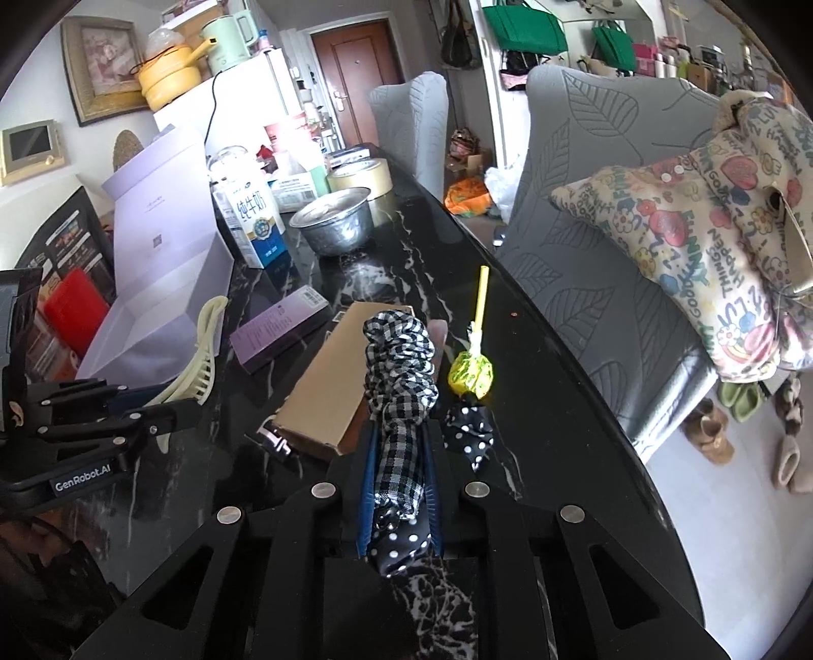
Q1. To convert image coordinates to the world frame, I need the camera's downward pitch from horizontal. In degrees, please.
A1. About 43 deg.

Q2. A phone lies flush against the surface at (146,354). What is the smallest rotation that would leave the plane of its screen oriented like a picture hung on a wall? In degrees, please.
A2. About 1 deg.

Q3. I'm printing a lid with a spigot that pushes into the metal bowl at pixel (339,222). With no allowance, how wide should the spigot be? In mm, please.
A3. About 87 millimetres.

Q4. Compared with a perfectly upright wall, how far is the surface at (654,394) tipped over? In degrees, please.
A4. About 25 deg.

